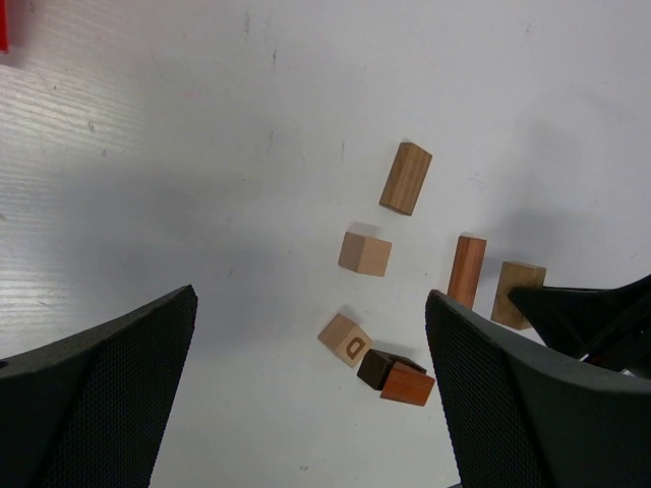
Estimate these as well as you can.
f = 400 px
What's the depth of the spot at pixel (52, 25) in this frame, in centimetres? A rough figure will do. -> That's 22 centimetres.
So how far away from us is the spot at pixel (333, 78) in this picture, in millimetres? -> Depth: 311 millimetres.
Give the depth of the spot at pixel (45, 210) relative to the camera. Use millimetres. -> Depth: 233 millimetres.
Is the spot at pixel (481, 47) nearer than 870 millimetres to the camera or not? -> yes
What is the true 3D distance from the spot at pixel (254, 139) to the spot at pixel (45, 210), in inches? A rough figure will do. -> They're about 5 inches apart.
